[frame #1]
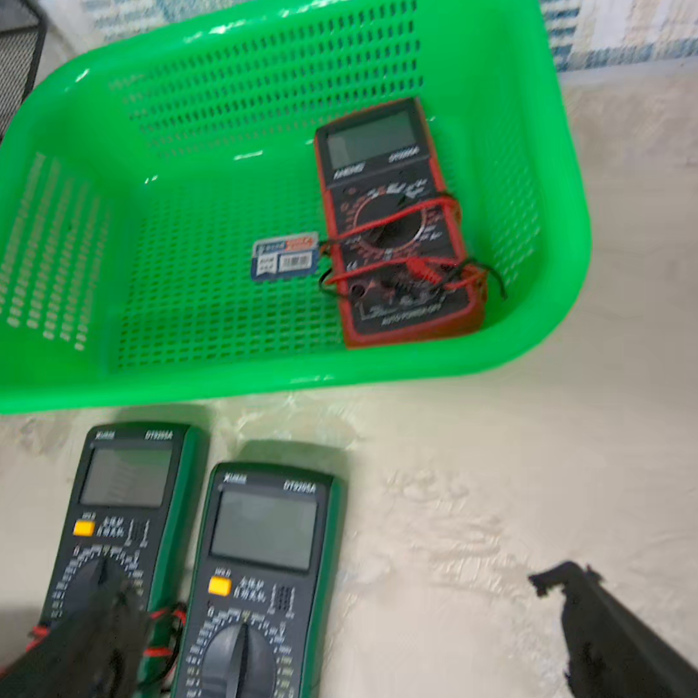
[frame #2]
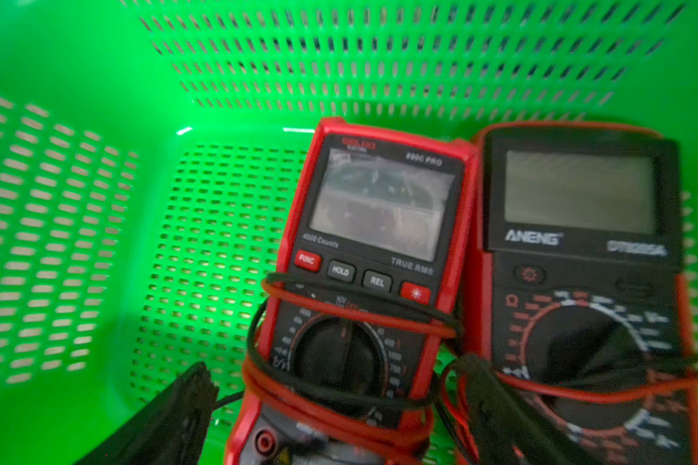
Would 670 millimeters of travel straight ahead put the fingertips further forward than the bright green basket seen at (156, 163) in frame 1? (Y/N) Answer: Y
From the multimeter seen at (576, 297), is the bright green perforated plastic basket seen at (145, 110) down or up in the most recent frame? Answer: up
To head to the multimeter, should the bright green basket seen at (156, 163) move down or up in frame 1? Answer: down
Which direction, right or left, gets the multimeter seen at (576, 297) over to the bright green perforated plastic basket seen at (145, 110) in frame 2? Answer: left
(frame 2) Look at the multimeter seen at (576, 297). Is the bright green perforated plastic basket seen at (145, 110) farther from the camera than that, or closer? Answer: farther
